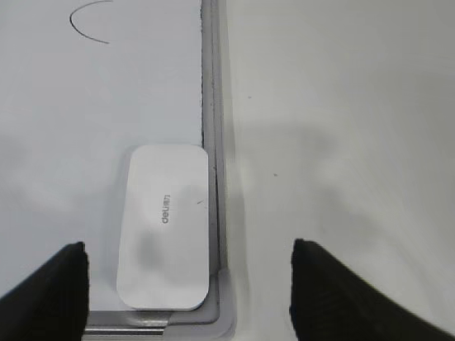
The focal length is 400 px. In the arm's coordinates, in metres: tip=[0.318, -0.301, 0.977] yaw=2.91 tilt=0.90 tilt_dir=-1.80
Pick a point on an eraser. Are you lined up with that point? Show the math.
Eraser: at (166, 239)
Spot straight below the gripper: (184, 336)
Error right in the picture ~ -0.012 m
Error up in the picture ~ 0.059 m
Picture right, in the arm's axes = (cos(yaw), sin(yaw)) = (cos(2.91), sin(2.91)) = (-0.973, 0.230)
Picture up, in the arm's axes = (-sin(yaw), cos(yaw)) = (-0.230, -0.973)
Move = error right * picture right + error up * picture up = -0.012 * (-0.973, 0.230) + 0.059 * (-0.230, -0.973) = (-0.002, -0.060) m
New position = tip + move = (0.318, -0.301) + (-0.002, -0.060) = (0.316, -0.361) m
Length of the move = sqrt((-0.002)**2 + (-0.060)**2) = 0.060 m
Lined up (within 0.02 m)? 0.060 >= 0.02, so no
